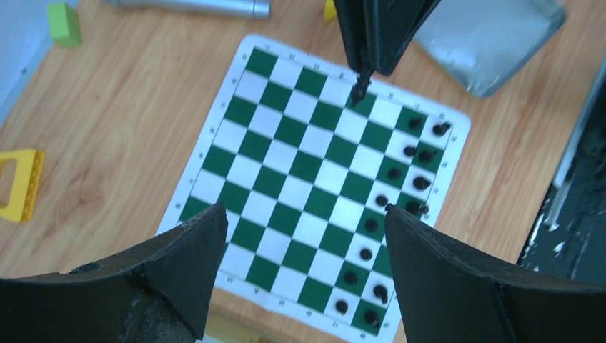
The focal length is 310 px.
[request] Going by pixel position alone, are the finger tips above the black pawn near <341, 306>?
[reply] yes
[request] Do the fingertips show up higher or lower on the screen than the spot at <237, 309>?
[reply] higher
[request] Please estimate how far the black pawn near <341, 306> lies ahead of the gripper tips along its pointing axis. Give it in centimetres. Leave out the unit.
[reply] 3.5
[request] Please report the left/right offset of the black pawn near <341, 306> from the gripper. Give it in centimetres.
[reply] right 4.3
